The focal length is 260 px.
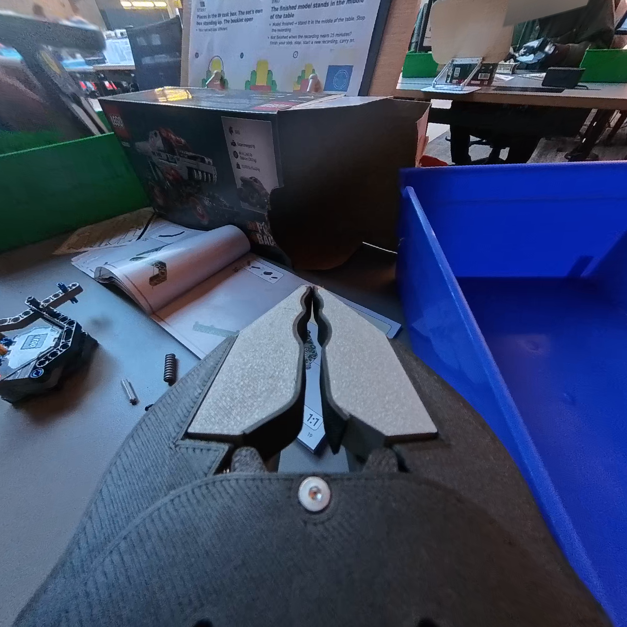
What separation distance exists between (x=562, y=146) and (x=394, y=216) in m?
3.568

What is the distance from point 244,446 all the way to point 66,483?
0.179 metres

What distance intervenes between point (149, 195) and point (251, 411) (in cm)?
41.5

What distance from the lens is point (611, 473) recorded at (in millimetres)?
149

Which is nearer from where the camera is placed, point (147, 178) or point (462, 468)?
point (462, 468)

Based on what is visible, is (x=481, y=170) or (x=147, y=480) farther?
(x=481, y=170)

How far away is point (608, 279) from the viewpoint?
240 mm

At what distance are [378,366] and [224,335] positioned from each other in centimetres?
17.7

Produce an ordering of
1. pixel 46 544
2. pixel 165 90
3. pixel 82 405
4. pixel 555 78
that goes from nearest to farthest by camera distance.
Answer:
1. pixel 46 544
2. pixel 82 405
3. pixel 165 90
4. pixel 555 78

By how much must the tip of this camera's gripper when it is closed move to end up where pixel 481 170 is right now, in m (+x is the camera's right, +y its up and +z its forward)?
(0.130, 0.096, 0.050)

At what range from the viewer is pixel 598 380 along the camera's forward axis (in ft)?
0.611

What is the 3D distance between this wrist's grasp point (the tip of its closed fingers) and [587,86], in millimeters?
1789

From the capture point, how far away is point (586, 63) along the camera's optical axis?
1132 millimetres

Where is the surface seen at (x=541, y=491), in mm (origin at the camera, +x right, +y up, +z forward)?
(55, -43, 64)

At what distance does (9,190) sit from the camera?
12.39 inches

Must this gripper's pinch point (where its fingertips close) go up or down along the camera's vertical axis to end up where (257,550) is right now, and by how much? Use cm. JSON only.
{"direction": "down", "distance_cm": 5.3}

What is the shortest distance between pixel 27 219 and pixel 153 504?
1.556 ft

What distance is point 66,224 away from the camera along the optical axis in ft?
1.219

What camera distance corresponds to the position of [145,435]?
0.064m

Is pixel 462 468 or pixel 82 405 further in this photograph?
pixel 82 405

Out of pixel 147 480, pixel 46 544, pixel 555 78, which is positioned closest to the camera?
pixel 147 480

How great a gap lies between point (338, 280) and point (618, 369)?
22.5cm

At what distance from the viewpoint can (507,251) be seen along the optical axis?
9.75 inches

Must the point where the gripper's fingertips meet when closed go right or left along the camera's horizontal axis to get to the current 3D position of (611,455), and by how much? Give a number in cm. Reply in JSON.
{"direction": "right", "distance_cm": 17.5}

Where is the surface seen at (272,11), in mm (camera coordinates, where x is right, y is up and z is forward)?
(-49, 356, 311)

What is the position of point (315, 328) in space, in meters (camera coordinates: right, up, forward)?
(0.002, -0.013, 0.231)

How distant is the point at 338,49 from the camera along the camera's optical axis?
28.5 cm
